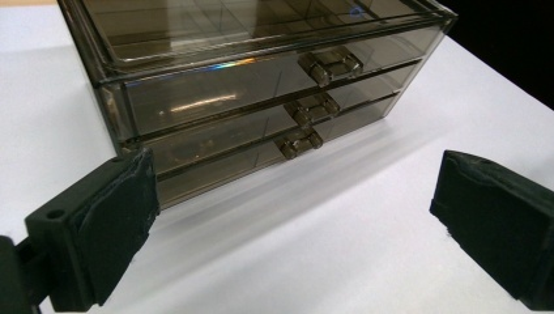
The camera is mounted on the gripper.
> Locate the box and estimate the distance from the camera (mm).
[247, 79], 131 millimetres
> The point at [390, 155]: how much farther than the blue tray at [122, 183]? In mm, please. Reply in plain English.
I don't see the blue tray anywhere in the frame.
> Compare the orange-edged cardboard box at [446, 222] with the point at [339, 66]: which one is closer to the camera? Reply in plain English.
I can't see the orange-edged cardboard box here.
> For this image, determine the depth of the point at [137, 237]. In mm, please. Reply in plain English.
Roughly 79 millimetres from the viewpoint.
